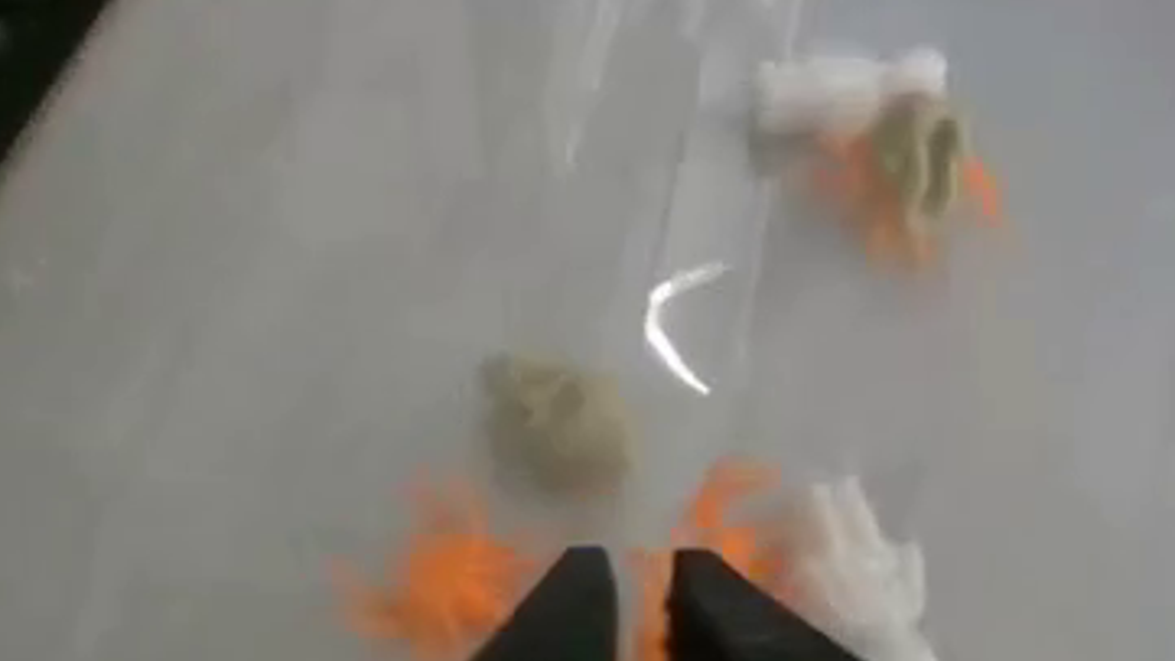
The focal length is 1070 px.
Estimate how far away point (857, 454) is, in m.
0.161
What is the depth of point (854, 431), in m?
0.163
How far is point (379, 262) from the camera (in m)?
0.185
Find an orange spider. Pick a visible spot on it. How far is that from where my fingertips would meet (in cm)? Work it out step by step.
Where the fingertips would meet: at (663, 611), depth ≈ 10.9 cm
Orange spider: at (447, 600), depth ≈ 15.0 cm
Forward = object depth - fingertip depth = 15.0 - 10.9 = 4.1 cm
Right of the fingertips ≈ -2.7 cm
Down from the fingertips ≈ 0.6 cm
Total distance = √(forward² + right² + down²) = √(4.1² + (-2.7)² + 0.6²) = 4.9 cm
